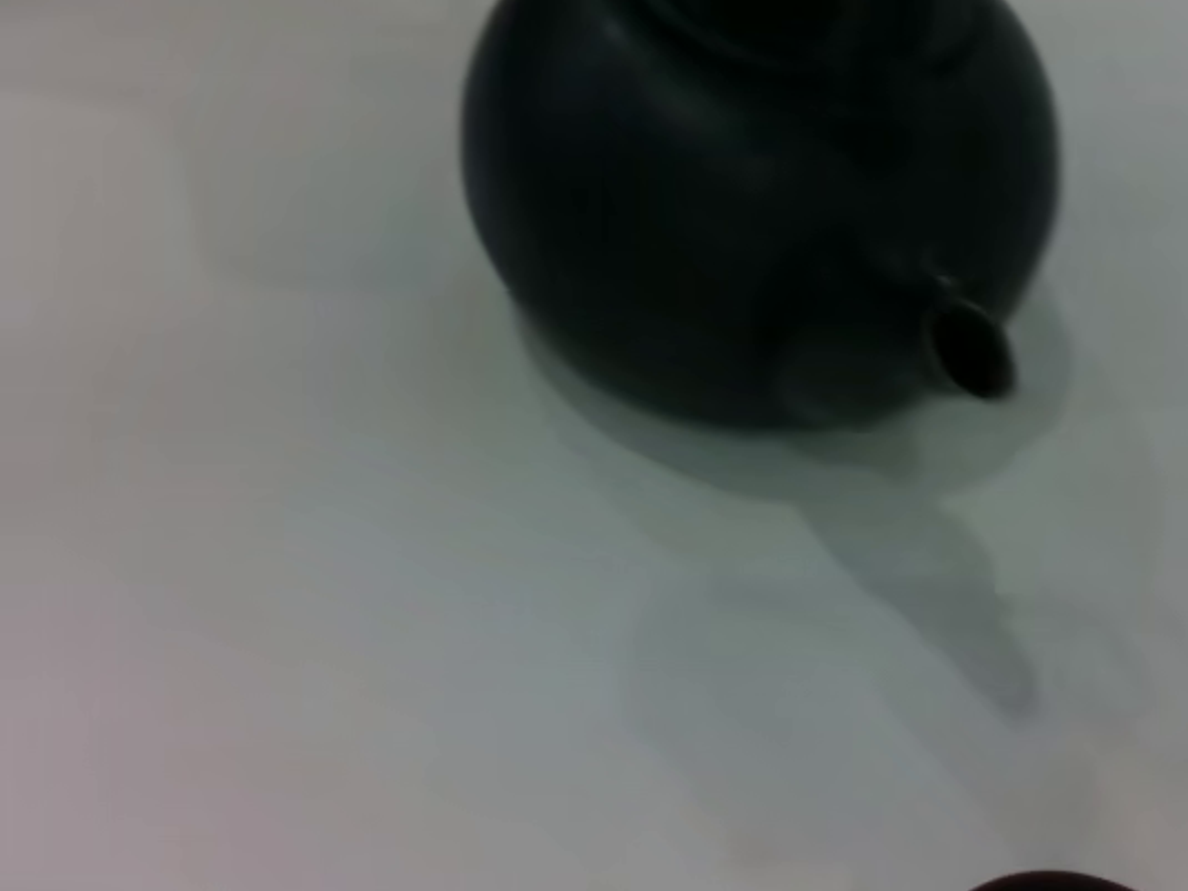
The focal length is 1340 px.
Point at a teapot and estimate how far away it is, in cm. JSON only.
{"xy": [762, 147], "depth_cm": 24.5}
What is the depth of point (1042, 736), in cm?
26.2
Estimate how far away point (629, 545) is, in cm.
27.6
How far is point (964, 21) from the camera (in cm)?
26.6
